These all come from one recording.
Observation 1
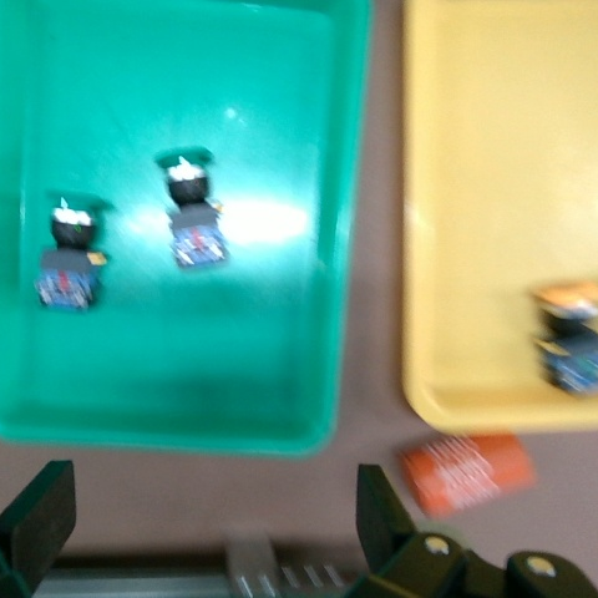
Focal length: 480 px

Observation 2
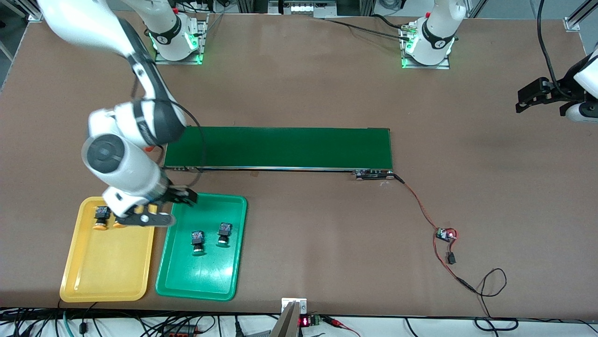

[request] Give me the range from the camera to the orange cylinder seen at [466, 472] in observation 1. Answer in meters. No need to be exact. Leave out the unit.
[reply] 0.34
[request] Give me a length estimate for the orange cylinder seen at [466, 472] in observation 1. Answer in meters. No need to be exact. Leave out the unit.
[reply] 0.09
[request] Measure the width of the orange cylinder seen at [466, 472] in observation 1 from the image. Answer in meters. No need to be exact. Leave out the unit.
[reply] 0.05
